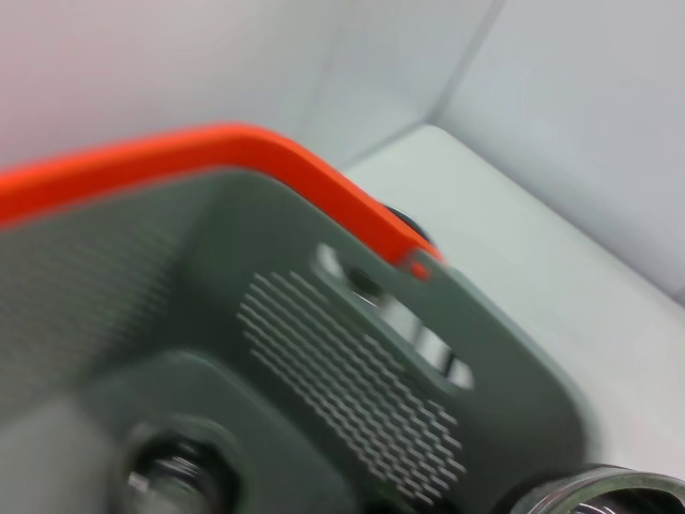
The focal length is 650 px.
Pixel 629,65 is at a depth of 28.3 inches.
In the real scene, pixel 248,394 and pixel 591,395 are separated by 13.6 inches, point to point.
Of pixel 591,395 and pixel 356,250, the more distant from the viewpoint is pixel 591,395.
